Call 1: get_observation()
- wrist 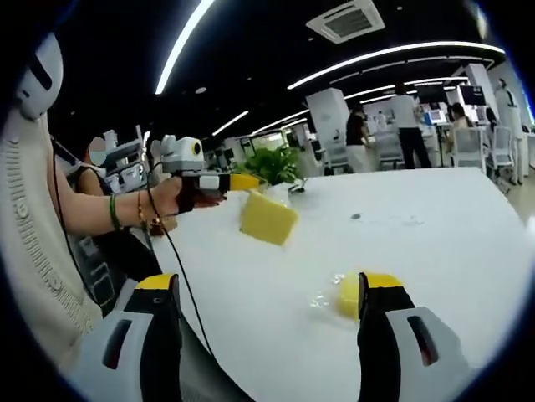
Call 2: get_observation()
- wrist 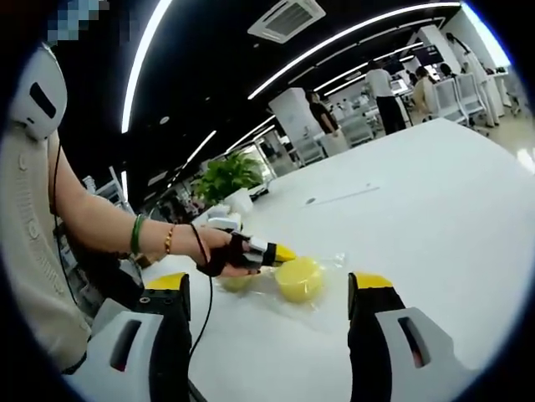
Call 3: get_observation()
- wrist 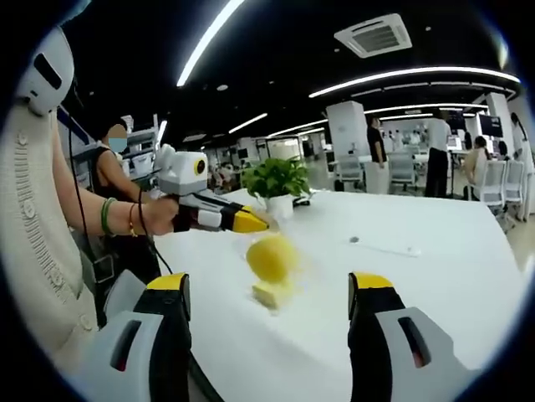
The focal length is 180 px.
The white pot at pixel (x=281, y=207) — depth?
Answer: 89.1cm
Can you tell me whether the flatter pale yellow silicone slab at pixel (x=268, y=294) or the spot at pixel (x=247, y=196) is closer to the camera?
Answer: the flatter pale yellow silicone slab at pixel (x=268, y=294)
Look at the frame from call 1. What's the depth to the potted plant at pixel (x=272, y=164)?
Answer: 84.4cm
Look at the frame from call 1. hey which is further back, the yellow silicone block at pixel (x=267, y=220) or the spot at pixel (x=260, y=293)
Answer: the spot at pixel (x=260, y=293)
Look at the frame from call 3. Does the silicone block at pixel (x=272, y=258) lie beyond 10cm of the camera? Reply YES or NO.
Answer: YES
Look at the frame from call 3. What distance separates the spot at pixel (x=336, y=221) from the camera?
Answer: 75.0cm
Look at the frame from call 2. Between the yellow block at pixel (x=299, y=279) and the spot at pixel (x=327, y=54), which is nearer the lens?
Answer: the yellow block at pixel (x=299, y=279)
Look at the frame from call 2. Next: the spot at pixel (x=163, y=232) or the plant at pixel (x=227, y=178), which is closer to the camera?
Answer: the spot at pixel (x=163, y=232)
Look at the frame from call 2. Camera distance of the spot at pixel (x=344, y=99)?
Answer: 486.8cm
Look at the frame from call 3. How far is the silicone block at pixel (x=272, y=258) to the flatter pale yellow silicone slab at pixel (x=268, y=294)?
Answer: 17.8cm
